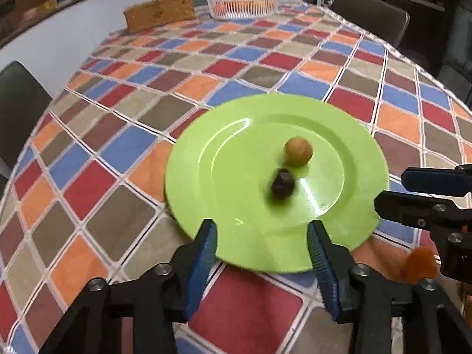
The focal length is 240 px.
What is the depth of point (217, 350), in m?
0.131
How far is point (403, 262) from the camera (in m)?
0.168
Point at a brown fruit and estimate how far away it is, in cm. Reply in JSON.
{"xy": [299, 151], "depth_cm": 22.1}
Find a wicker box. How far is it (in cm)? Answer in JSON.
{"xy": [178, 7], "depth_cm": 65.1}
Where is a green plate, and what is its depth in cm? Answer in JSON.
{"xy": [225, 161], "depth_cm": 24.1}
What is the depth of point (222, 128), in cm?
26.4
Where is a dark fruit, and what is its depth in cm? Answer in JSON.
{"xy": [282, 187], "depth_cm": 20.2}
